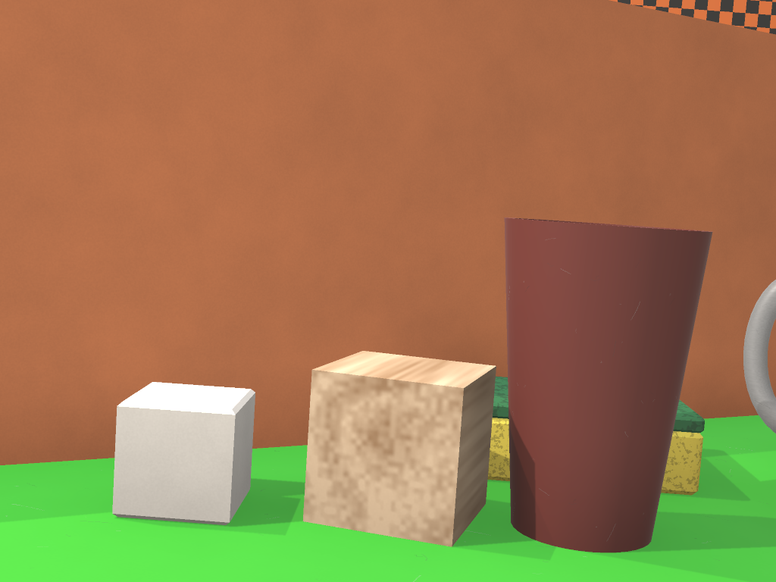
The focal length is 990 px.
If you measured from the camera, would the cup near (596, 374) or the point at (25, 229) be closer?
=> The cup near (596, 374) is nearer the lens.
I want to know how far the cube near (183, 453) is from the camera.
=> Somewhere near 13.0 inches.
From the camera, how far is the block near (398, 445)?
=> Depth: 13.0 inches.
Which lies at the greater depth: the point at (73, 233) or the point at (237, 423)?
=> That would be the point at (73, 233).
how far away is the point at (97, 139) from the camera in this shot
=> Around 15.3 inches.
